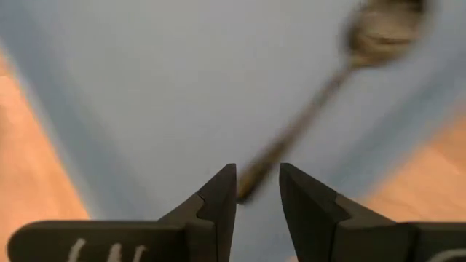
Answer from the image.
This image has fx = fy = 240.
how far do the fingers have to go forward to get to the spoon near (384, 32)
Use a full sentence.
Moving straight along its axis, the tool tip reaches the level of the spoon near (384, 32) after 7 centimetres.

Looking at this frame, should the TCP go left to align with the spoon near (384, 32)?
Nope.

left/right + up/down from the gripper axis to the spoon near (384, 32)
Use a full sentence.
It's 8 centimetres to the right and 6 centimetres up in the gripper's frame.

